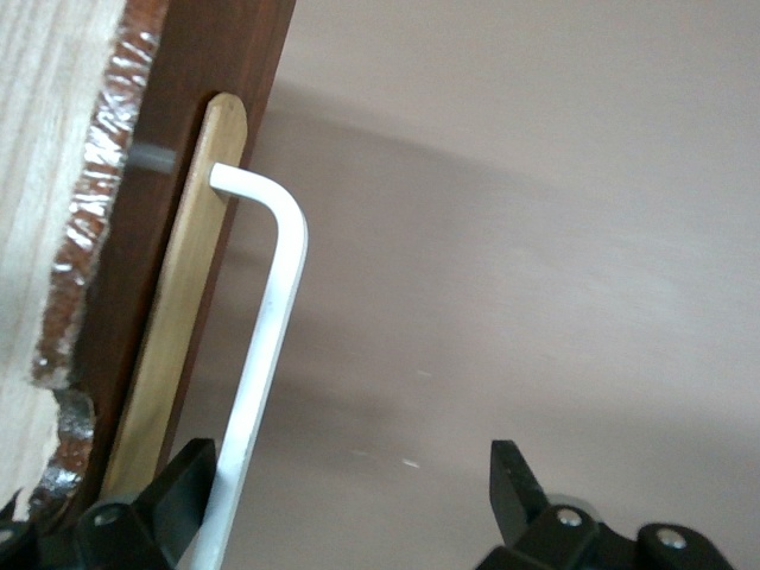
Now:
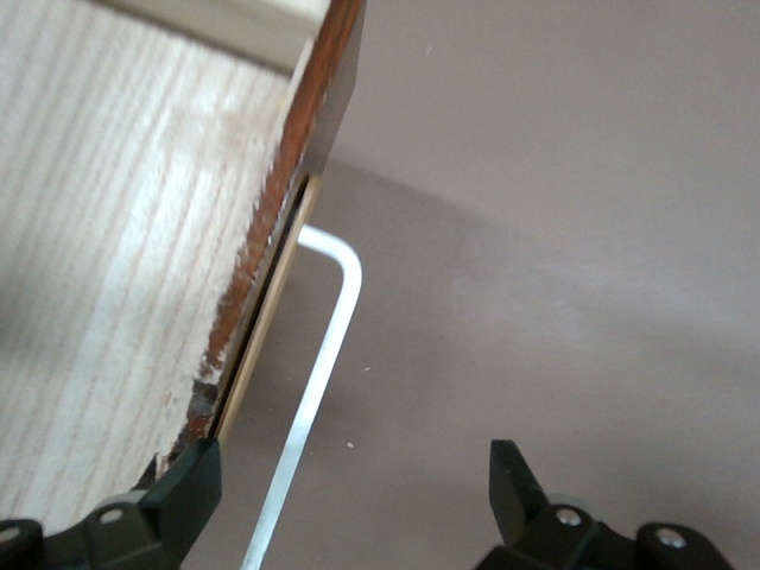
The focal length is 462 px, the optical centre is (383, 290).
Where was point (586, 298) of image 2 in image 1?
[692, 272]
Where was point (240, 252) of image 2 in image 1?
moved
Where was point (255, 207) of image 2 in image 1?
moved
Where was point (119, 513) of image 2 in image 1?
on the gripper
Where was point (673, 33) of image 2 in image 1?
out of view
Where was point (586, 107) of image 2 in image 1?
[677, 33]
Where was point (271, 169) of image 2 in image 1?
moved
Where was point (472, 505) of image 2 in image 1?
hidden
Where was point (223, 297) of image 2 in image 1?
moved
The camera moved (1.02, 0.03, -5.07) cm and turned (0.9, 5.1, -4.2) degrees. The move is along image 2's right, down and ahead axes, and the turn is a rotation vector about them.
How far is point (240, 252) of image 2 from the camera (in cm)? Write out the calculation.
In image 1: it moved, so can't triangulate
Depth by eye ≈ 13.4 cm
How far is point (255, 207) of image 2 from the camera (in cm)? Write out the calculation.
In image 1: it moved, so can't triangulate
Depth by eye ≈ 13.2 cm
